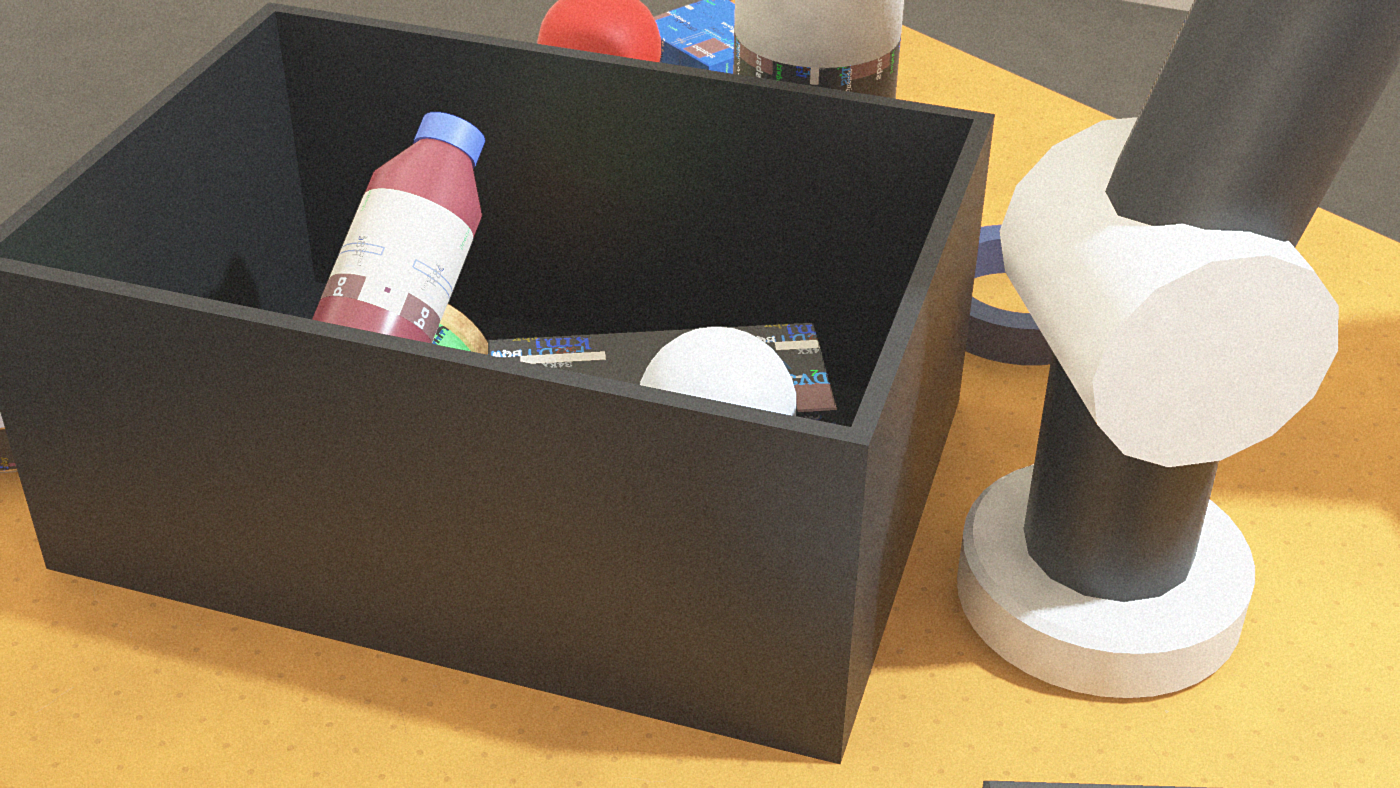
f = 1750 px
> Can you measure point x=273, y=541 to the bottle @ x=409, y=236?
A. 82 millimeters B. 144 millimeters
B
> Can you measure point x=845, y=758 to point x=17, y=257?
A. 405 millimeters B. 642 millimeters
A
> Can you measure point x=498, y=416 to point x=668, y=113?
A. 252 millimeters B. 123 millimeters
A
> Can you measure point x=1205, y=528 to point x=1030, y=664?
A. 33 millimeters B. 60 millimeters C. 108 millimeters
C
> distance from camera to the bottle @ x=409, y=236?
A. 1329 millimeters B. 441 millimeters C. 766 millimeters
C
